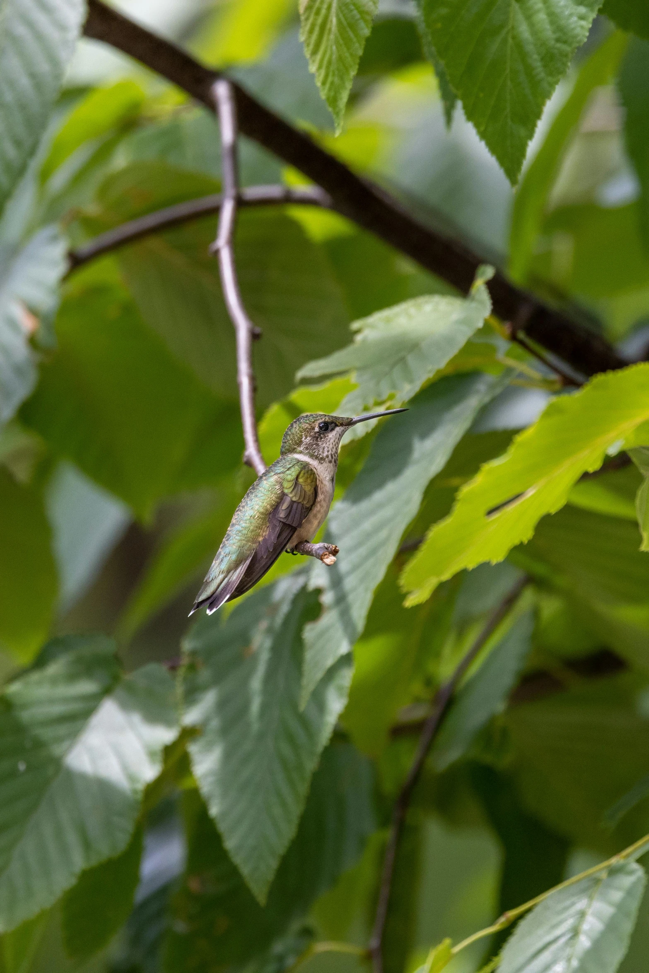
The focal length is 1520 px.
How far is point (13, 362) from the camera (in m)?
0.72
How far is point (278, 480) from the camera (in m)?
0.41
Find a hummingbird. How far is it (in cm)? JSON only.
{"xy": [279, 506], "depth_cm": 40.1}
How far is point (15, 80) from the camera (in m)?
0.57
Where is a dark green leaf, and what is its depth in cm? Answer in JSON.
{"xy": [383, 512], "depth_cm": 50.5}
